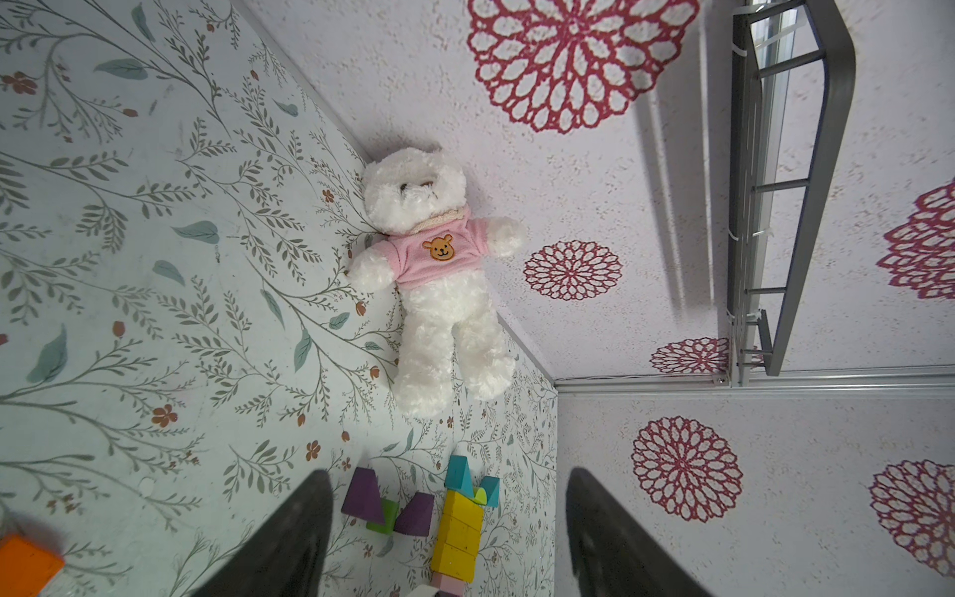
axial distance tip to the purple triangle at (x=363, y=498) = 14.8 cm
left or right the purple triangle at (x=363, y=498) = Left
